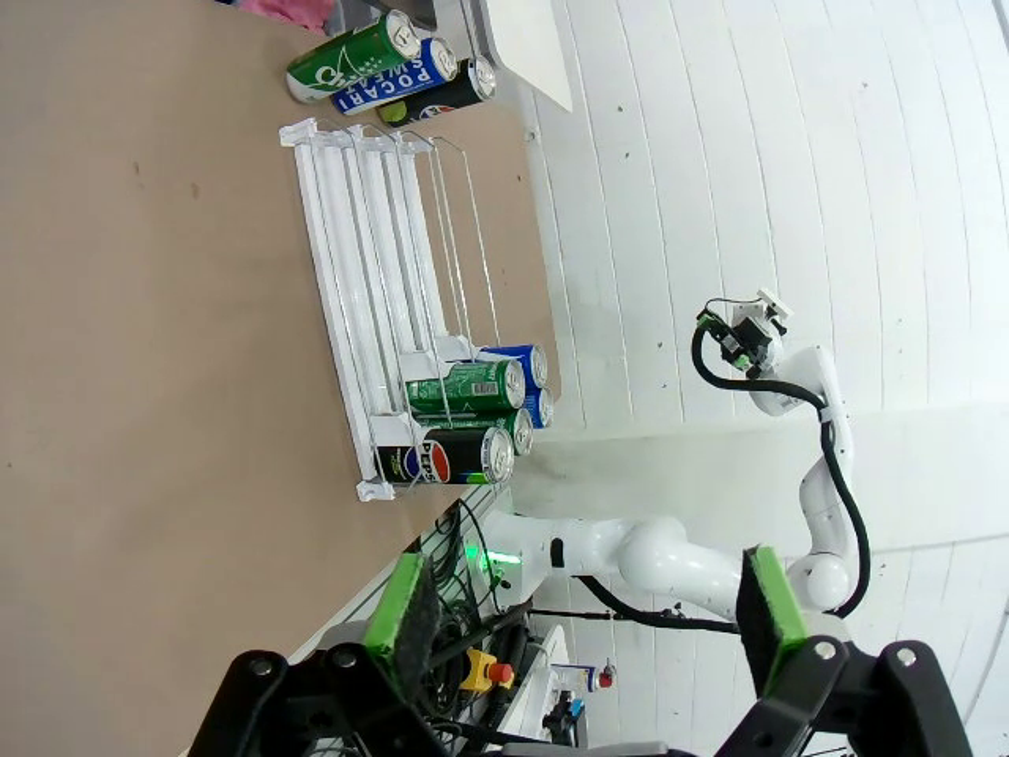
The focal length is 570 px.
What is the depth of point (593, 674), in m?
1.169
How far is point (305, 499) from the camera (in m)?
0.496
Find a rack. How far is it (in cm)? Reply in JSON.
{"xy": [363, 197], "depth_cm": 58.2}
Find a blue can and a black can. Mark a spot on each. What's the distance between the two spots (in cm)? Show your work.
Blue can: pixel (435, 67), depth ≈ 53.3 cm
Black can: pixel (457, 456), depth ≈ 53.0 cm
Difference in the image plane ≈ 40.0 cm
Depth difference = 53.3 − 53.0 = 0.3 cm
Distance = √(difference in the image plane² + depth difference²) = √(40.0² + 0.3²) = 40.0 cm
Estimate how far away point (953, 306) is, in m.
1.487
